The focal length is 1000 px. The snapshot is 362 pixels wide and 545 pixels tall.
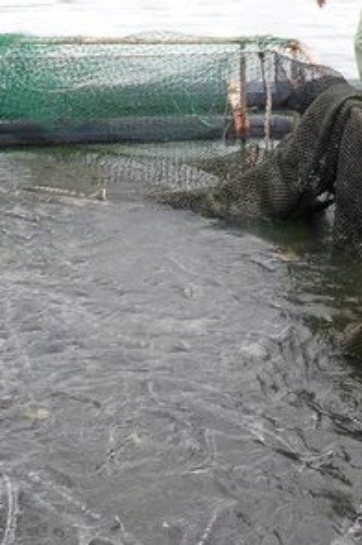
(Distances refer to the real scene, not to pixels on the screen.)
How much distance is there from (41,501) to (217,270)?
2.33m

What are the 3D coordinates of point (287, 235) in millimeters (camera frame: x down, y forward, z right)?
(-241, 6497, 692)

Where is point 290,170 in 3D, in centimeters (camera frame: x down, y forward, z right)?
(-64, 627, 69)

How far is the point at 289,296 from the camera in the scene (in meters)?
5.67

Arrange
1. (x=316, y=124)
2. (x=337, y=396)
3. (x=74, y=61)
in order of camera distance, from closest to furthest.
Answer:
1. (x=337, y=396)
2. (x=316, y=124)
3. (x=74, y=61)

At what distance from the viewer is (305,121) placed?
19.9 feet

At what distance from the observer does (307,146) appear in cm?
609

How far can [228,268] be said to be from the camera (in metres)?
6.03

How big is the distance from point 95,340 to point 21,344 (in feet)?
1.21

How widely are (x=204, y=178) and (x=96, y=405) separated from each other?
10.6ft

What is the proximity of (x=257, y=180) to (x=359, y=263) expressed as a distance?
0.97 m

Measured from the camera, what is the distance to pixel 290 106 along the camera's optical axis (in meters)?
6.94

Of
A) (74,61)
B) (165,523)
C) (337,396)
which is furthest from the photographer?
(74,61)

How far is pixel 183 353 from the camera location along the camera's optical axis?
198 inches

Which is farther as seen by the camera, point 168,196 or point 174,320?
point 168,196

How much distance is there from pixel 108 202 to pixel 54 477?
3.24 m

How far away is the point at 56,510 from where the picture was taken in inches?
155

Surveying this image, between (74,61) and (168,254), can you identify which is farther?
(74,61)

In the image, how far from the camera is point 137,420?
4.48 m

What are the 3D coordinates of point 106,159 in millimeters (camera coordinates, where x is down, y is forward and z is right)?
(-891, 7930, -590)

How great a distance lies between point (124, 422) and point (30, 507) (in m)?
0.66

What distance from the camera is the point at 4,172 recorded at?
25.3ft

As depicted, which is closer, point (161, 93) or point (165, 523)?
point (165, 523)
